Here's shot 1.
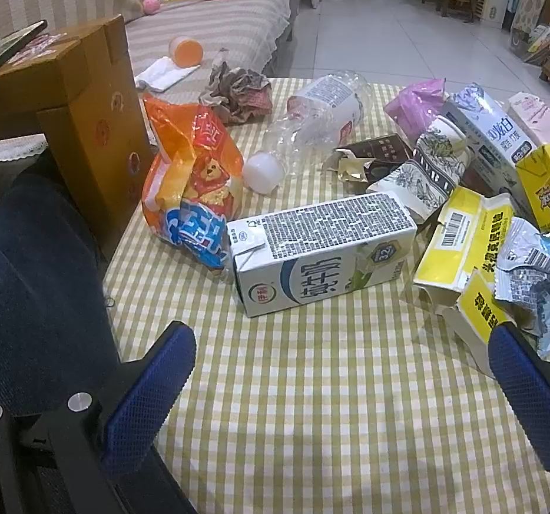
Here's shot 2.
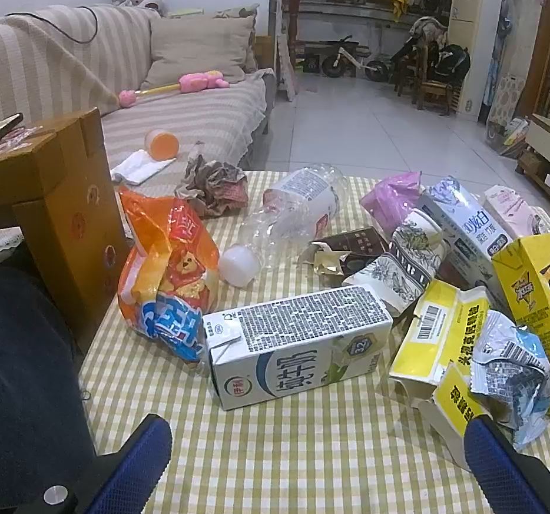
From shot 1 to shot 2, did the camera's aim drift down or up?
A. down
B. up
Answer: B
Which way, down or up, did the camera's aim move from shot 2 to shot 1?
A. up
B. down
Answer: B
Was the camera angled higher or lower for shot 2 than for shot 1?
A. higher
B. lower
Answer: A
